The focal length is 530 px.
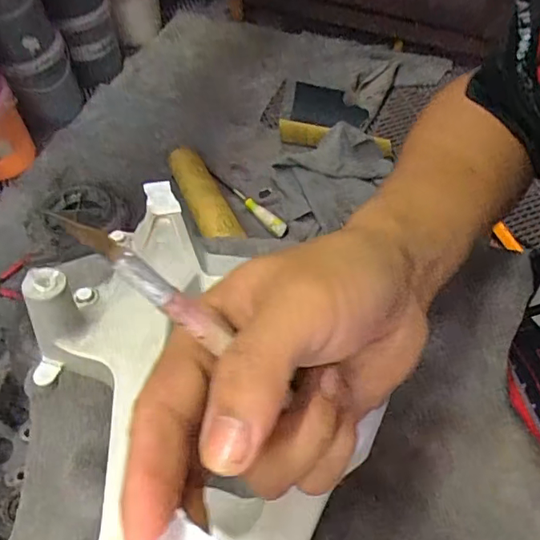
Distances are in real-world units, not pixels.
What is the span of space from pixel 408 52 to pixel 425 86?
11.2 cm

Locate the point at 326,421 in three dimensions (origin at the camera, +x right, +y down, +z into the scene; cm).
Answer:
(1.9, 5.1, 17.8)

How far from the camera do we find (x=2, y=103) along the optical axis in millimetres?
954

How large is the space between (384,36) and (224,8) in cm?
45.4

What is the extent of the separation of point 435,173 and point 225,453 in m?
0.196

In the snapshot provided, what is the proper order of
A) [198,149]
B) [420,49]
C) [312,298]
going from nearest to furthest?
[312,298] < [198,149] < [420,49]

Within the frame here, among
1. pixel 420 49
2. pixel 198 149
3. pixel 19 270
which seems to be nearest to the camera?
pixel 19 270

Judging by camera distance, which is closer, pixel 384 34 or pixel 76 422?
pixel 76 422

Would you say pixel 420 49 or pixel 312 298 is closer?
pixel 312 298

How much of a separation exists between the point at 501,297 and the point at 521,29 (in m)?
0.180

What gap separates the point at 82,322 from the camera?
0.326 m

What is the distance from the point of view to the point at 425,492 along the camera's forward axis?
0.365m

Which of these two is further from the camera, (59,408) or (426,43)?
(426,43)

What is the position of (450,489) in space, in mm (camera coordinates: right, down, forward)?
(123, 149, 358)

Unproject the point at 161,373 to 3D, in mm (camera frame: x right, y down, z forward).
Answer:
(-34, 33, 167)

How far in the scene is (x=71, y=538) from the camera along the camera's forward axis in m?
0.327

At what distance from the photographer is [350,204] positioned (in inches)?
40.58

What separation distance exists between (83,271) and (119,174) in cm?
83.6

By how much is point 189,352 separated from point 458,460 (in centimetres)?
26.9

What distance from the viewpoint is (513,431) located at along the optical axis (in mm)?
360

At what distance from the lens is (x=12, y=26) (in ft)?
3.192

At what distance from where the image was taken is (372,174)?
1045mm

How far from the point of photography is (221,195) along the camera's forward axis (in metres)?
1.021
